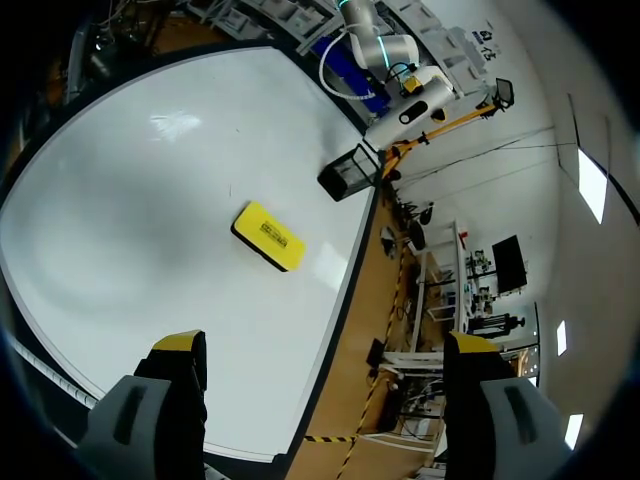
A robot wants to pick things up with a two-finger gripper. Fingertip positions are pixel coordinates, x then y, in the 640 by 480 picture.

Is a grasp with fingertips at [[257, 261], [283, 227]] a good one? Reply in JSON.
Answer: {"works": true}

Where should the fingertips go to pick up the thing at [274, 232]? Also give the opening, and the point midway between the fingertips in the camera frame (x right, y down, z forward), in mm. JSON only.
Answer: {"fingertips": [[234, 248], [268, 208]], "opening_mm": 88, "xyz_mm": [-105, -26, 289]}

